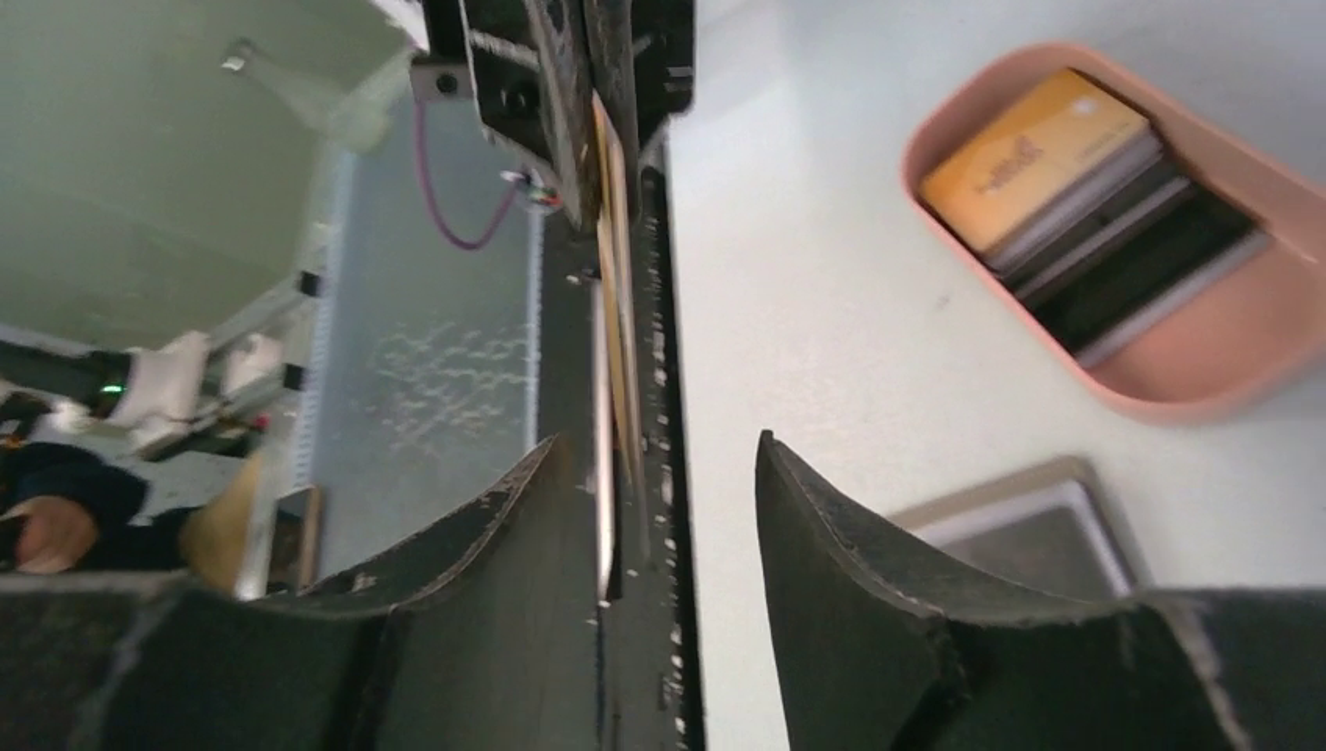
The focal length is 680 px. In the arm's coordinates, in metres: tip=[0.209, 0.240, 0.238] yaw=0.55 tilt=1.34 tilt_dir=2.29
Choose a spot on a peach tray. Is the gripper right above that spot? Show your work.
Peach tray: pixel (1240, 337)
Spot straight below the gripper: (942, 559)
Error right in the image ~ 0.133 m
Error up in the image ~ 0.077 m
Image right, in the arm's axes = (cos(yaw), sin(yaw)) = (cos(0.55), sin(0.55)) = (0.853, 0.523)
Image up, in the arm's axes = (-sin(yaw), cos(yaw)) = (-0.523, 0.853)
Move = error right * image right + error up * image up = 0.133 * (0.853, 0.523) + 0.077 * (-0.523, 0.853) = (0.073, 0.135) m
Goal = tip + move = (0.209, 0.240) + (0.073, 0.135) = (0.282, 0.375) m
Distance to move = sqrt(0.073**2 + 0.135**2) = 0.153 m
Lined up (within 0.02 m)? 0.153 >= 0.02, so no
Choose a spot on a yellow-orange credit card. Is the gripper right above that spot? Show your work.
Yellow-orange credit card: pixel (1065, 125)
Spot straight below the gripper: (942, 559)
Error right in the image ~ 0.094 m
Error up in the image ~ 0.183 m
Image right, in the arm's axes = (cos(yaw), sin(yaw)) = (cos(0.55), sin(0.55)) = (0.853, 0.523)
Image up, in the arm's axes = (-sin(yaw), cos(yaw)) = (-0.523, 0.853)
Move = error right * image right + error up * image up = 0.094 * (0.853, 0.523) + 0.183 * (-0.523, 0.853) = (-0.016, 0.205) m
Goal = tip + move = (0.209, 0.240) + (-0.016, 0.205) = (0.193, 0.445) m
Distance to move = sqrt((-0.016)**2 + 0.205**2) = 0.206 m
Lined up (within 0.02 m)? 0.206 >= 0.02, so no
